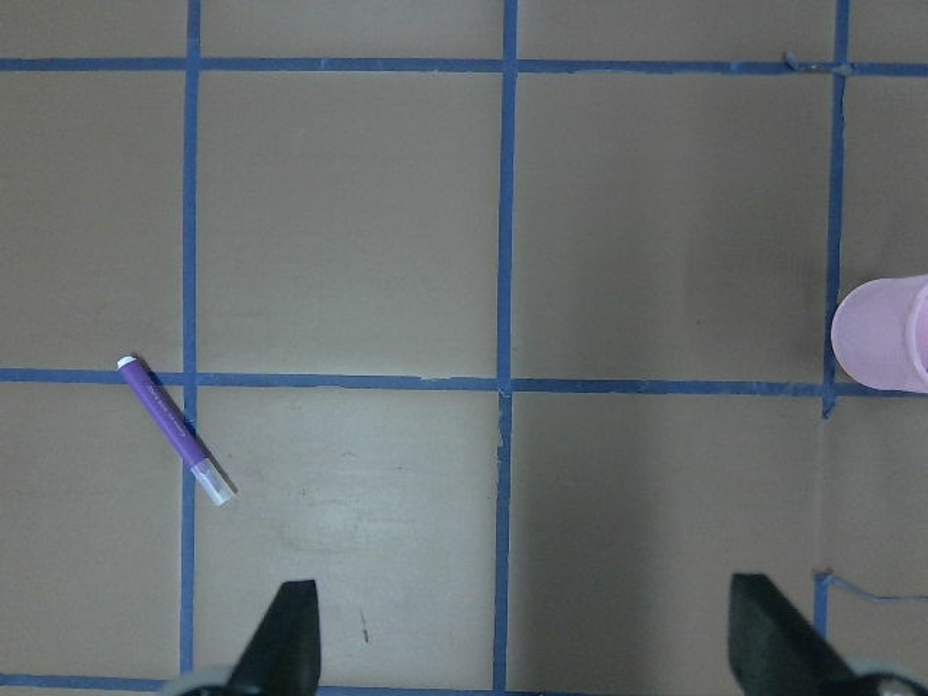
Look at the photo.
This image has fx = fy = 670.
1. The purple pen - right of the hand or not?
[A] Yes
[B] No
B
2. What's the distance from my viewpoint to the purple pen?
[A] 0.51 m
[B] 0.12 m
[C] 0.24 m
A
